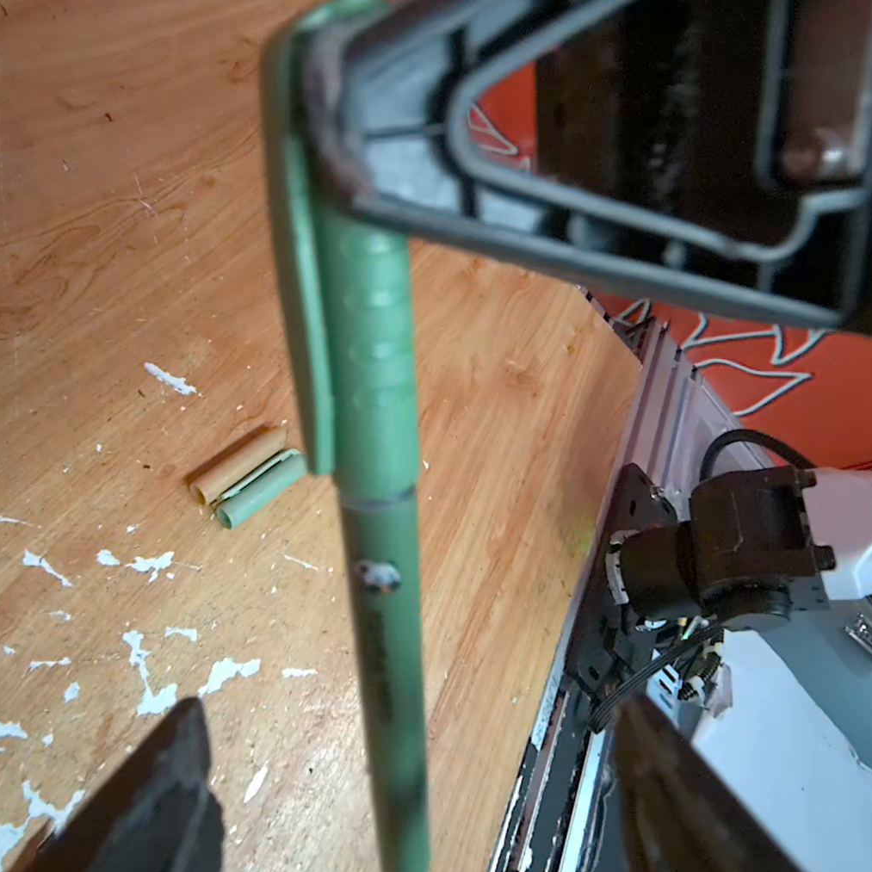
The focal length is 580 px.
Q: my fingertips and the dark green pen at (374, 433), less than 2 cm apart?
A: no
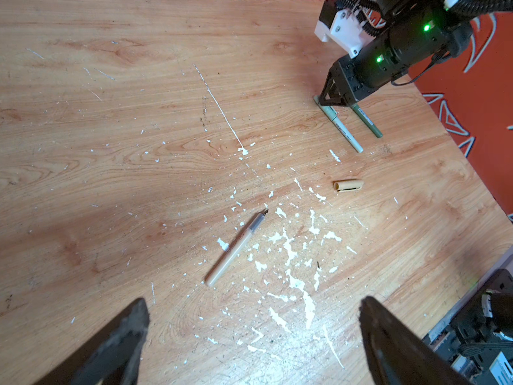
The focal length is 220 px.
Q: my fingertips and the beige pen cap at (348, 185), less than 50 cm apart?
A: yes
